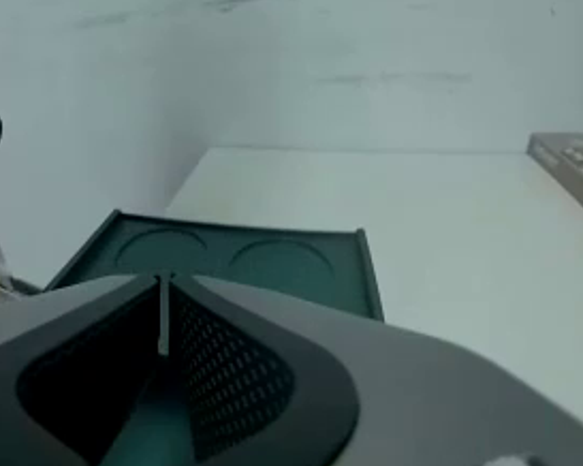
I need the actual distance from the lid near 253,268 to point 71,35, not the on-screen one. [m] It's about 0.642 m.
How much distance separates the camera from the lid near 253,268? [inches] Roughly 10.6 in.
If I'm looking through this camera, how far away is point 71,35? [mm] I'd estimate 482 mm.
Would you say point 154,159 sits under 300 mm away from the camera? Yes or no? No.
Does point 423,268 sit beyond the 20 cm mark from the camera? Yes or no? Yes.
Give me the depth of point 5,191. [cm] About 77.8 cm.
